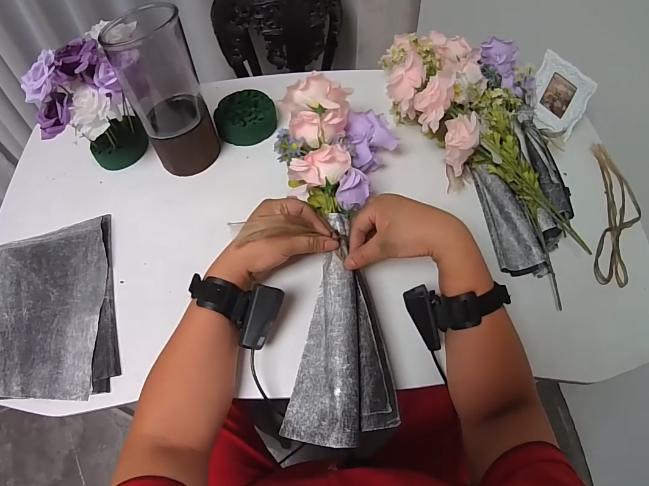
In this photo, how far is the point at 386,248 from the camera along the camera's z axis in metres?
0.38

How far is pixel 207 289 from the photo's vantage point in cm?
37.9

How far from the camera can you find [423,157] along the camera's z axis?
0.55 meters

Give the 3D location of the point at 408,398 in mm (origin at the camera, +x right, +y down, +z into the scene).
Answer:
(191, 332, 753)

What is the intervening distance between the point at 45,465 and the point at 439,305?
141.7 centimetres

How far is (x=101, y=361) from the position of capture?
39.5cm

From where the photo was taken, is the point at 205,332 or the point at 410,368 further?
the point at 410,368

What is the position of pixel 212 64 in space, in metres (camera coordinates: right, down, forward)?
(-0.351, -0.593, 1.098)

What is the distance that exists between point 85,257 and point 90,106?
21.8 cm

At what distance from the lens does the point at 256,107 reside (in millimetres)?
557

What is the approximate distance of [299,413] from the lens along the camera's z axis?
0.38m

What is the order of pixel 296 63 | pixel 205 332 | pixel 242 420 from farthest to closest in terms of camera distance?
pixel 296 63
pixel 242 420
pixel 205 332

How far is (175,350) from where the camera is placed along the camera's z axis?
0.35 m

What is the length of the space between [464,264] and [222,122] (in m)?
0.41

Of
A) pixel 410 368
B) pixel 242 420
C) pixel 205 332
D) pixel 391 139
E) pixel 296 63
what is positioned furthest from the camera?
pixel 296 63

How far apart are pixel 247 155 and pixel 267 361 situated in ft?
1.02

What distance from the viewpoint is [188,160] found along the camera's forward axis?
0.52 m

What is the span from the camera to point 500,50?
0.60 m

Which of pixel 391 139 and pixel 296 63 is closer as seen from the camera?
pixel 391 139

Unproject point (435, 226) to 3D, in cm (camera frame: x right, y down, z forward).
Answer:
(10.9, -1.6, 35.7)

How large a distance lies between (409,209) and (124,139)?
0.45 metres

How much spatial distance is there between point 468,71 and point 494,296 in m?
0.41
